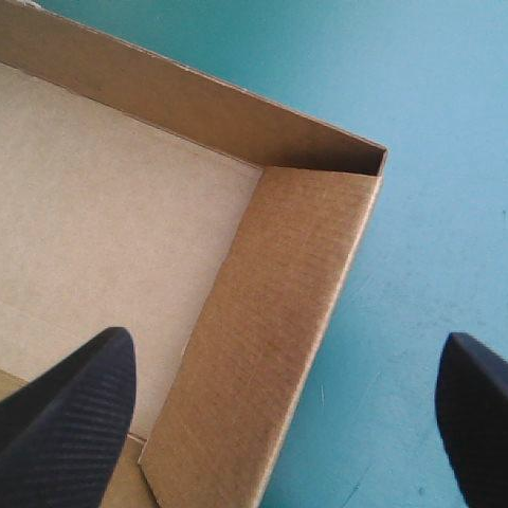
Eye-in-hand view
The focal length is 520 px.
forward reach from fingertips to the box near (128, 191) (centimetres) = 21.5
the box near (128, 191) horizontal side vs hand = left
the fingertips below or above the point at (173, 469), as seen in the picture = above
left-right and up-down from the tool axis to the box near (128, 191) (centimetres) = 9.9 to the left / 2.1 down
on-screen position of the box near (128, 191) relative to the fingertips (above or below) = above
